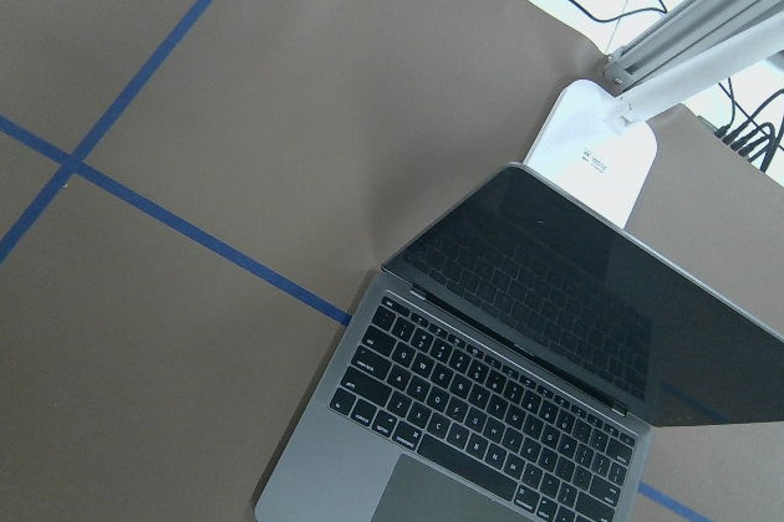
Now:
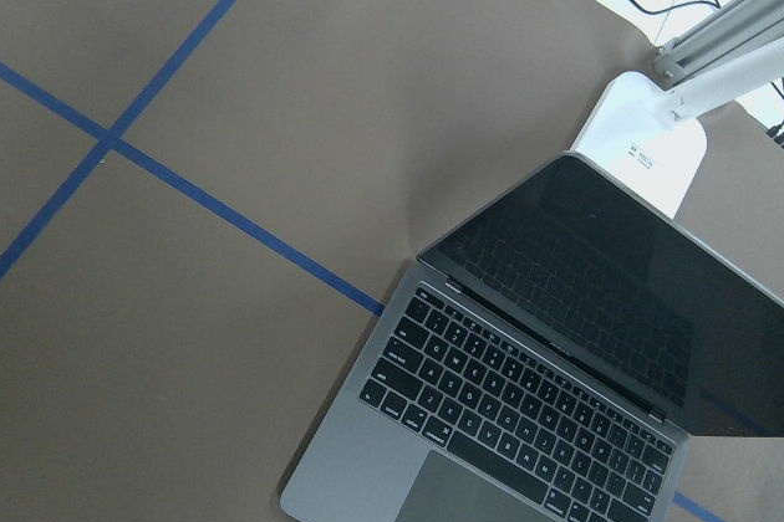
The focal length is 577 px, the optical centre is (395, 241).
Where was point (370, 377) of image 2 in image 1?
[339, 386]
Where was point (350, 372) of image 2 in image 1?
[319, 382]
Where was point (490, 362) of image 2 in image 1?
[457, 365]
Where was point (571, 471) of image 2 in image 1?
[539, 467]
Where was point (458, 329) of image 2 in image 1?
[424, 336]
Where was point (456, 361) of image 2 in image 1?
[423, 366]
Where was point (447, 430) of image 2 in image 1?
[416, 434]
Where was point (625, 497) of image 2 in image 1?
[591, 490]
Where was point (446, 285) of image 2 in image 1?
[410, 292]
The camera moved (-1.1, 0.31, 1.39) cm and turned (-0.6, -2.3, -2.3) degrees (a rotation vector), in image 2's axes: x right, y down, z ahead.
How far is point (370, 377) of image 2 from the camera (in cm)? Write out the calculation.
In image 1: (339, 386)
Lens distortion: small
Without the rotation = (339, 386) rotated by (0.6, 2.3, 2.3) degrees = (357, 377)
Parallax in x = 357 - 370 = -13 px
Pixels from centre = 357 - 395 = -38 px
Depth = (focal length * move right - pixels from centre * move ahead) / parallax = (577 * (-1.1) - (-38) * 1.39) / (-13) = (-634.7 - (-52.82)) / (-13) = -581.88 / (-13) = 44.8 cm
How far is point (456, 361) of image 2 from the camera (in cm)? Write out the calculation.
In image 1: (423, 366)
Lens distortion: small
Without the rotation = (423, 366) rotated by (0.6, 2.3, 2.3) degrees = (441, 361)
Parallax in x = 441 - 456 = -15 px
Pixels from centre = 441 - 395 = 46 px
Depth = (focal length * move right - pixels from centre * move ahead) / parallax = (577 * (-1.1) - 46 * 1.39) / (-15) = (-634.7 - 63.94) / (-15) = -698.64 / (-15) = 46.6 cm
